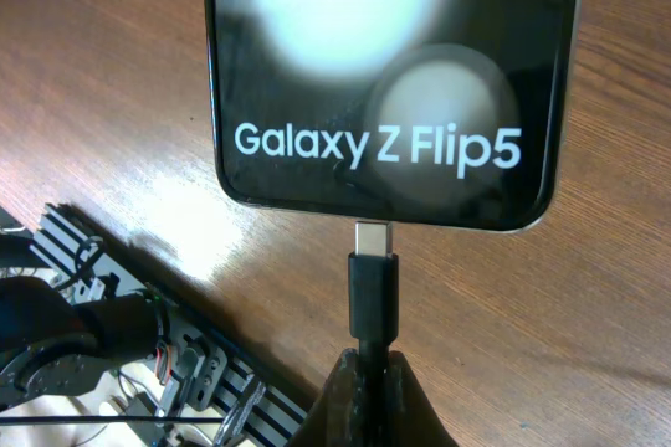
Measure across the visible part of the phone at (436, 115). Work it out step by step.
Actual size ~ 6.8 cm
Edge pixels: (213, 115), (564, 115)
Size in the image = 564 - 213 = 351 px
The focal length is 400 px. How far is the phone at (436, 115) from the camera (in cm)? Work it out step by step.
Depth = focal length * actual size / size in the image = 400 * 6.8 / 351 = 7.7 cm
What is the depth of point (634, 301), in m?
0.273
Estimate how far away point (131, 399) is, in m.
0.409
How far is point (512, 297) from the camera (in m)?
0.301
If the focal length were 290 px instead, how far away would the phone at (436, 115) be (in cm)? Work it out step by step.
Depth = focal length * actual size / size in the image = 290 * 6.8 / 351 = 5.6 cm
